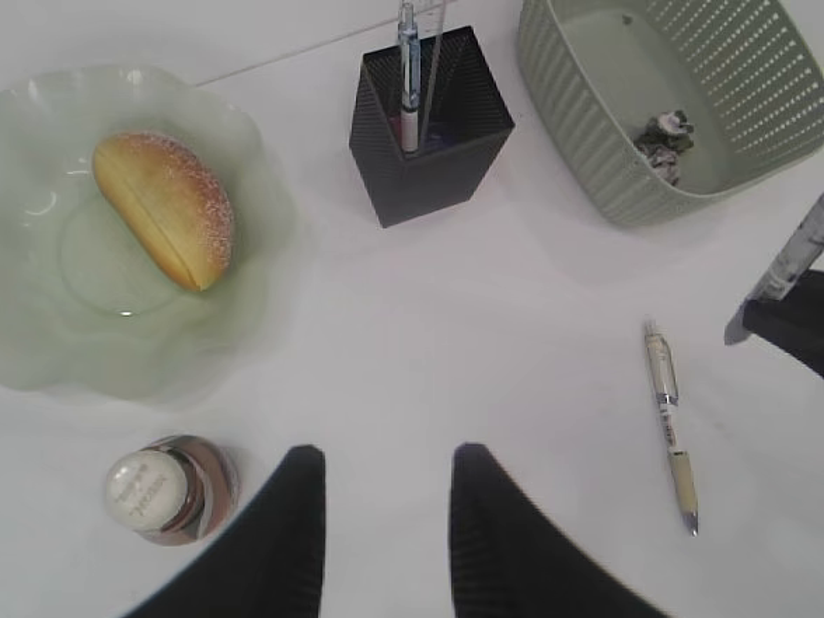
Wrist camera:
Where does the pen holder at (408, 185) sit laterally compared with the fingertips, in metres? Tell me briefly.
Close to 0.015 meters right.
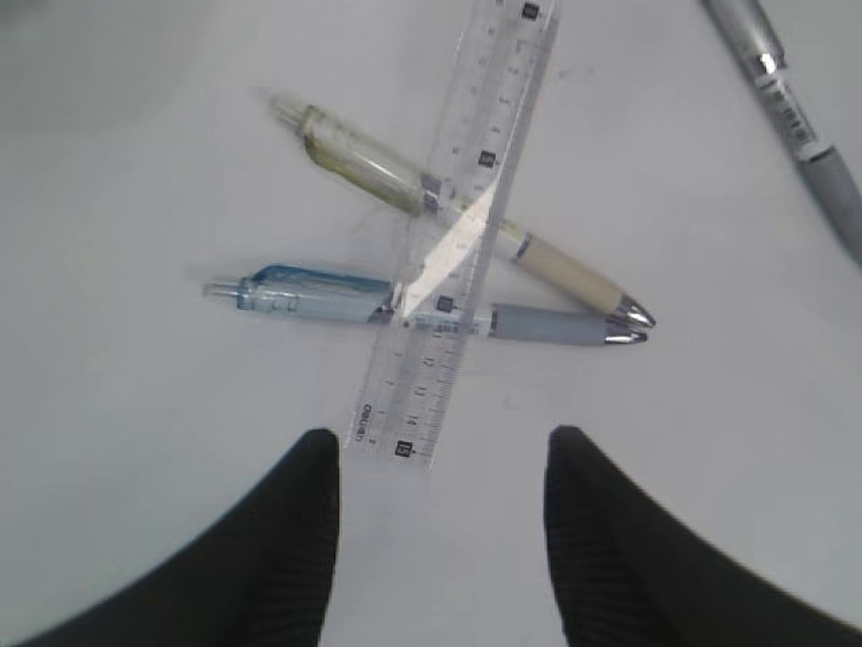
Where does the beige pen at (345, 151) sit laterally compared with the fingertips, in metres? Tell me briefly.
Close to 0.032 meters left.
